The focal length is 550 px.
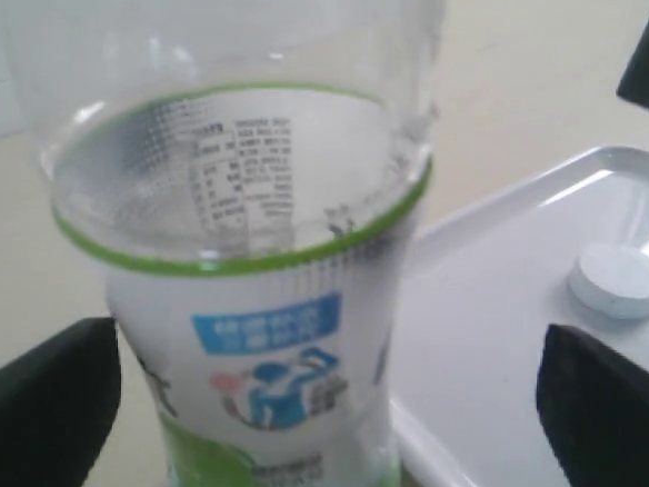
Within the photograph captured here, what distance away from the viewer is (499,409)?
224 mm

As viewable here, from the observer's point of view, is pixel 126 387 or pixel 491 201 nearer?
pixel 126 387

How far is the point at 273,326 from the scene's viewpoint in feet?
0.30

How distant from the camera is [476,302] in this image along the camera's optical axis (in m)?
0.27

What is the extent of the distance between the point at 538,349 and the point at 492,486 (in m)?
0.07

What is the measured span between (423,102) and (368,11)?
0.620ft

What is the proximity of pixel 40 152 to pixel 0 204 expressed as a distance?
2.60 inches

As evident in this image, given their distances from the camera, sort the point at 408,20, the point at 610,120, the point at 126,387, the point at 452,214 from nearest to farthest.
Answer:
the point at 126,387
the point at 452,214
the point at 610,120
the point at 408,20

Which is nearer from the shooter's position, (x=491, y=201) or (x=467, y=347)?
(x=467, y=347)

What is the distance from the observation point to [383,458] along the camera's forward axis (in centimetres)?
16.0

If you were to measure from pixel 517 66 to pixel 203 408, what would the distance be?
46.2 cm

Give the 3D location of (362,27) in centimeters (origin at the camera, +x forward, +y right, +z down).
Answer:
(56.6, 4.0, -22.7)

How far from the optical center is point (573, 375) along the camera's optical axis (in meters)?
0.09

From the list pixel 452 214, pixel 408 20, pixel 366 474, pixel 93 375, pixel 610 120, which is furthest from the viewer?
pixel 408 20

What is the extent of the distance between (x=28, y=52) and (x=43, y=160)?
82 millimetres

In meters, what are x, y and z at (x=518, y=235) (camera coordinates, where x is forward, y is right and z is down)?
(0.306, 0.108, -0.005)

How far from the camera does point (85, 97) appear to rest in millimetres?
442

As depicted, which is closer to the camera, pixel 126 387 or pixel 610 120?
pixel 126 387

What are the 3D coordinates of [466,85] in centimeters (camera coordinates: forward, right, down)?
(45.5, 11.9, -13.3)

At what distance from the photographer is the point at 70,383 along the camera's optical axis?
0.295 ft

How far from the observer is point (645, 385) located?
0.08 m

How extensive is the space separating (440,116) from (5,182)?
0.31 m

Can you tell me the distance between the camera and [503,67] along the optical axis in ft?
1.58
